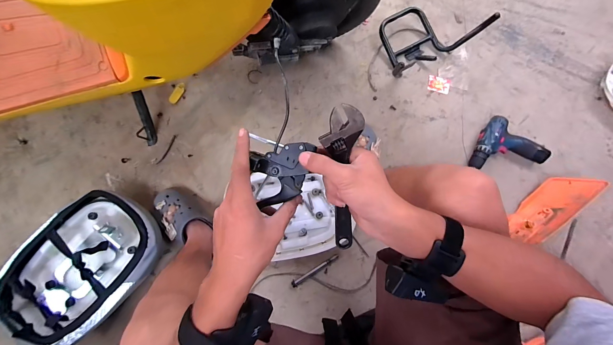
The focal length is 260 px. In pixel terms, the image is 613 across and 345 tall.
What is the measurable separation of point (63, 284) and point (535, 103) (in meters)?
1.402

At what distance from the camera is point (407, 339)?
0.381m

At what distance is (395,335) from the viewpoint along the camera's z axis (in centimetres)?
40.6

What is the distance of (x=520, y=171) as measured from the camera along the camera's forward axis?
0.801 m

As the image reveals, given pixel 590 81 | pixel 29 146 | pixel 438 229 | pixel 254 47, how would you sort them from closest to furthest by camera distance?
pixel 438 229
pixel 254 47
pixel 29 146
pixel 590 81

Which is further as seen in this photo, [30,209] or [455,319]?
[30,209]

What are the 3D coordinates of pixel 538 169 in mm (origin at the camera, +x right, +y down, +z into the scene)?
(702, -10, 800)

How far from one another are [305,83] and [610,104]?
95.9cm

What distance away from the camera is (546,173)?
31.34 inches

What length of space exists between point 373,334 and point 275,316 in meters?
0.336

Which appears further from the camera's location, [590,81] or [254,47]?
[590,81]

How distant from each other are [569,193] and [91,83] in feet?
4.073

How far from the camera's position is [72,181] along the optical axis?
29.35 inches

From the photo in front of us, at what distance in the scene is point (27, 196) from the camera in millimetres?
720

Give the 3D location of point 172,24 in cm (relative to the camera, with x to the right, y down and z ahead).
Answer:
(-20.7, -22.8, 40.8)

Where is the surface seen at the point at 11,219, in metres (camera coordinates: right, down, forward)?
(-0.768, 0.122, 0.689)

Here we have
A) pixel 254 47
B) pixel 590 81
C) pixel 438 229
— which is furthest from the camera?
pixel 590 81

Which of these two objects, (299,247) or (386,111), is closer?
(299,247)

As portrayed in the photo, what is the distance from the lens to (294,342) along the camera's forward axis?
1.445ft

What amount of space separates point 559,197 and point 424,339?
0.695 meters

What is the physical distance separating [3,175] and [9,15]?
0.408 meters

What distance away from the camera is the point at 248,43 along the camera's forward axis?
64.5 cm

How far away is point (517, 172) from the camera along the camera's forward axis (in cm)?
80.0
